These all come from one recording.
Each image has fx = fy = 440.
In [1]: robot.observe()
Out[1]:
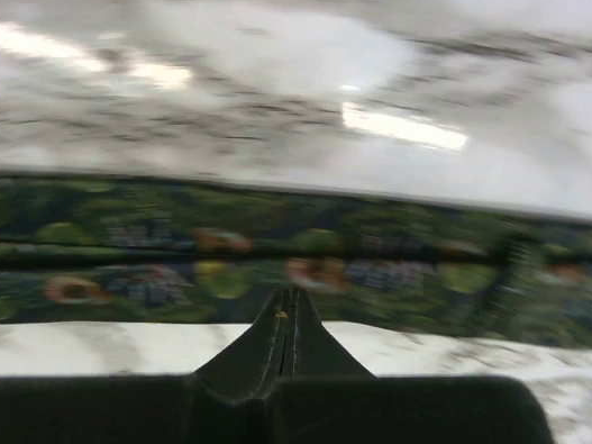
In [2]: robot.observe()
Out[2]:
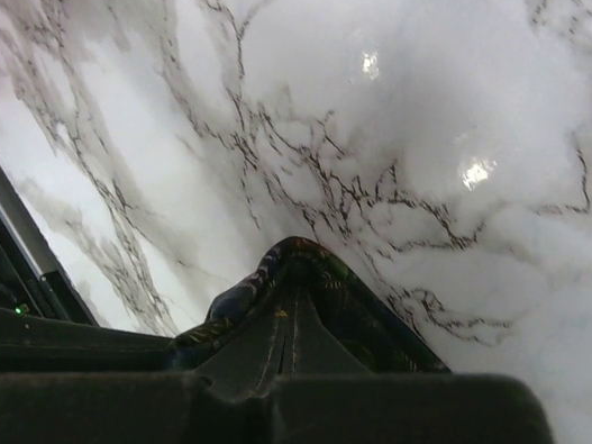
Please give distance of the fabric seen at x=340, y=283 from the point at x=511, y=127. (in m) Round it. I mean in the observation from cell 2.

0.07 m

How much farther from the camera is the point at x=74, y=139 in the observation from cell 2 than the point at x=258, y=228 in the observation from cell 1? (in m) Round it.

0.07 m

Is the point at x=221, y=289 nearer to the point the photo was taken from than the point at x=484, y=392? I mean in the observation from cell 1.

Nope

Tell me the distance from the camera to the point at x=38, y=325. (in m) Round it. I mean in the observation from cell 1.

0.19 m

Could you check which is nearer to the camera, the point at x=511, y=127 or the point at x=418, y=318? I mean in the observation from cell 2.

The point at x=511, y=127

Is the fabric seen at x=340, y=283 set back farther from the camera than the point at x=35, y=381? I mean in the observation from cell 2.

Yep

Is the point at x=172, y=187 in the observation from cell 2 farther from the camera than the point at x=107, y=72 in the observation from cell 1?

Yep

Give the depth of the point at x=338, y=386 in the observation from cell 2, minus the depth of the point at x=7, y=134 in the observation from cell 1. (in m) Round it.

-0.11 m

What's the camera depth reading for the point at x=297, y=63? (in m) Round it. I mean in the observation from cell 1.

0.13 m

